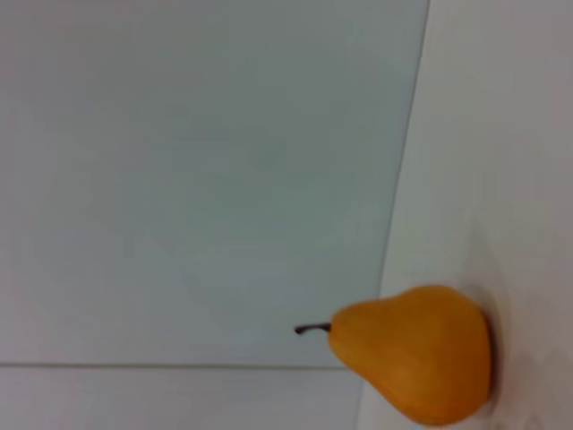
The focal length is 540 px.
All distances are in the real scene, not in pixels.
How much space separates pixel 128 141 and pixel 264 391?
0.280 m

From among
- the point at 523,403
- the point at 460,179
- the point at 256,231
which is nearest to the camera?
the point at 523,403

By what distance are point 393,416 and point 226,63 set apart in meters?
0.324

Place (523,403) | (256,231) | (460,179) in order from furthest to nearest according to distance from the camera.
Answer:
(256,231) → (460,179) → (523,403)

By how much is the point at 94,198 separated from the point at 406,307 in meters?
0.280

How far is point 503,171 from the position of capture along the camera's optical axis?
302 mm

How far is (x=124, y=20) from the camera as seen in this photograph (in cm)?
40.2

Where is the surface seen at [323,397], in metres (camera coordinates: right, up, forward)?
(0.032, -0.185, 0.560)

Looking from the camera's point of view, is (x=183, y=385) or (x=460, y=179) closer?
(x=460, y=179)

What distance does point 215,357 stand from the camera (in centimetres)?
52.5

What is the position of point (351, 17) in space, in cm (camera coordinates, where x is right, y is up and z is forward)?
(4.5, 15.4, 42.1)

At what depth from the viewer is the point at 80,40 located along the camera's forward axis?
15.91 inches

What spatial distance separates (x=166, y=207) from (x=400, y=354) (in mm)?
253

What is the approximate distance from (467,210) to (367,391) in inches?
10.91

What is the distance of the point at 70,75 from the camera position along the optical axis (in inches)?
16.23

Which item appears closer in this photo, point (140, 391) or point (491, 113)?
point (491, 113)

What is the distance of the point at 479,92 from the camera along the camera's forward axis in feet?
1.106

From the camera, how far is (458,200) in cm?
35.6

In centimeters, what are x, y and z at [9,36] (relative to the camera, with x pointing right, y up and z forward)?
(-20.6, 13.1, 39.8)

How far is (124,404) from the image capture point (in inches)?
20.90

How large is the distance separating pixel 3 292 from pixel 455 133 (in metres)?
0.394

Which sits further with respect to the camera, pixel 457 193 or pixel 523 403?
pixel 457 193

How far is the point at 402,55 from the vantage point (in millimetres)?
438
